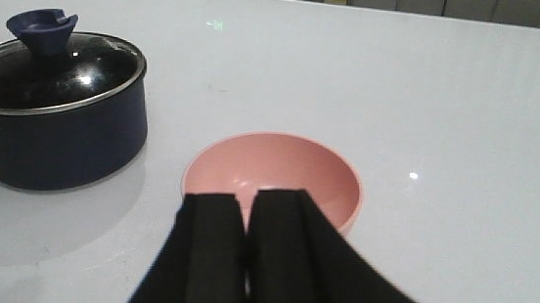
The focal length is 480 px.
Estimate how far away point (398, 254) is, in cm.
37.6
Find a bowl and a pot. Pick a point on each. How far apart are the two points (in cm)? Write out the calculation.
Bowl: at (241, 165), depth ≈ 41.2 cm
Pot: at (52, 98), depth ≈ 40.5 cm
Gap in the image plane ≈ 16.8 cm
Depth gap = 41.2 − 40.5 = 0.7 cm
Straight-line distance = √(gap in the image plane² + depth gap²) = √(16.8² + 0.7²) = 16.8 cm
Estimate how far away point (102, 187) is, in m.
0.44
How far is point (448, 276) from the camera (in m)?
0.36
